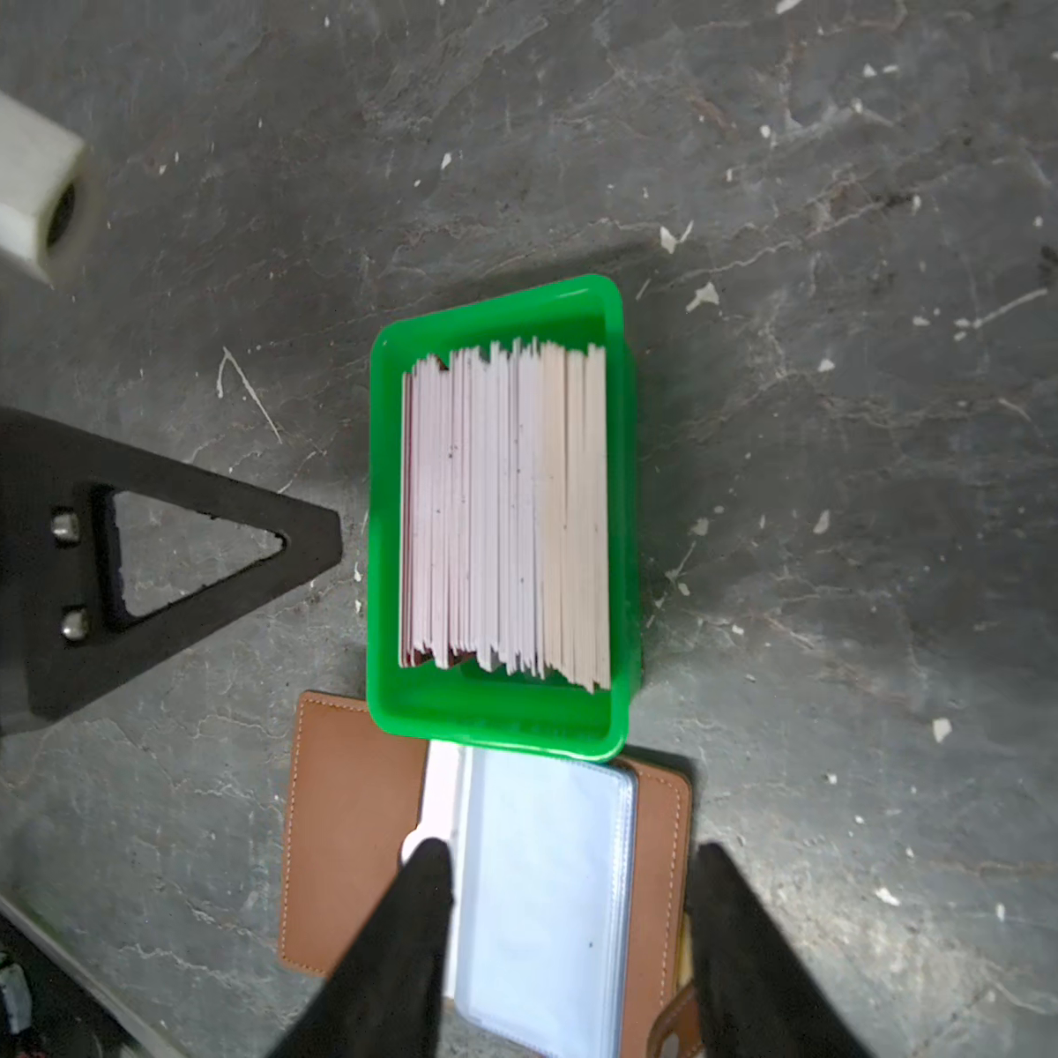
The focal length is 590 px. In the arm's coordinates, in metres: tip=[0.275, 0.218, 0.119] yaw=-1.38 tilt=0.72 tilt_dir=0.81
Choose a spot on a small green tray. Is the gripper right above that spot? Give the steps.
Small green tray: at (477, 707)
Where the gripper would land: (717, 728)
Error right in the picture ≈ -0.069 m
Error up in the picture ≈ 0.007 m
Picture right, in the arm's axes = (cos(yaw), sin(yaw)) = (cos(-1.38), sin(-1.38)) = (0.190, -0.982)
Picture up, in the arm's axes = (-sin(yaw), cos(yaw)) = (0.982, 0.190)
Move = error right × picture right + error up × picture up = -0.069 × (0.190, -0.982) + 0.007 × (0.982, 0.190) = (-0.006, 0.069) m
Goal = tip + move = (0.275, 0.218) + (-0.006, 0.069) = (0.269, 0.287) m
Length of the move = √((-0.006)² + 0.069²) = 0.069 m
Lined up (within 0.02 m)? 0.069 ≥ 0.02, so no
